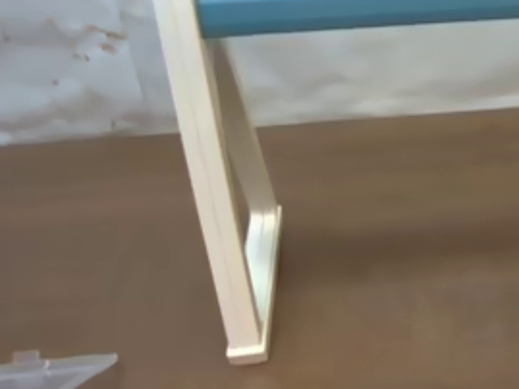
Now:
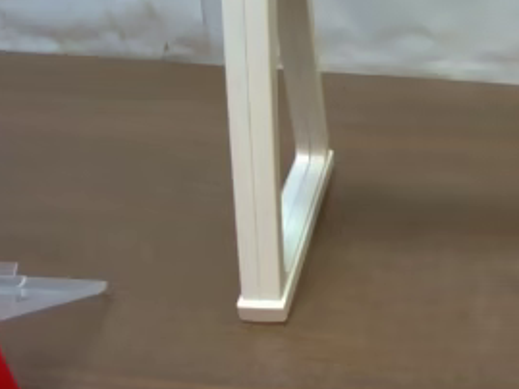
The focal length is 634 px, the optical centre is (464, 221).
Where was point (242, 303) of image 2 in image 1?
[230, 352]
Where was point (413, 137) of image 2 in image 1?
[347, 179]
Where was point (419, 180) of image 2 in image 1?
[357, 219]
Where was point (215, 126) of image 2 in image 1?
[172, 195]
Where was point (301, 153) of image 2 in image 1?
[255, 213]
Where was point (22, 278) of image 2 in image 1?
[45, 361]
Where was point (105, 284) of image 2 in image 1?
[115, 355]
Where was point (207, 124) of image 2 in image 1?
[165, 194]
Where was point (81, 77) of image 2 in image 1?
[41, 165]
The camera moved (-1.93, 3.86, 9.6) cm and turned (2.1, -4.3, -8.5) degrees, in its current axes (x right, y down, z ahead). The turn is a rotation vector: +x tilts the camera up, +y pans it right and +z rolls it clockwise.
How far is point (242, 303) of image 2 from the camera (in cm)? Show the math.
Match in image 1: (230, 352)
Lens distortion: small
Corrected for the turn = (230, 352) rotated by (-2.1, 4.3, 8.5) degrees = (263, 341)
Parallax in y = 341 - 303 = 38 px
Pixels from centre = 341 - 221 = 120 px
Depth = (focal length × move down - pixels from centre × move ahead) / parallax = (634 × 3.86 - 120 × 9.6) / 38 = (2447.24 - 1152) / 38 = 1295.24 / 38 = 34.1 cm
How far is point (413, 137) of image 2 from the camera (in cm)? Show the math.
Match in image 1: (347, 179)
Lens distortion: small
Corrected for the turn = (347, 179) rotated by (-2.1, 4.3, 8.5) degrees = (401, 189)
Parallax in y = 189 - 137 = 52 px
Pixels from centre = 189 - 221 = -32 px
Depth = (focal length × move down - pixels from centre × move ahead) / parallax = (634 × 3.86 - (-32) × 9.6) / 52 = (2447.24 - (-307.2)) / 52 = 2754.44 / 52 = 53.0 cm
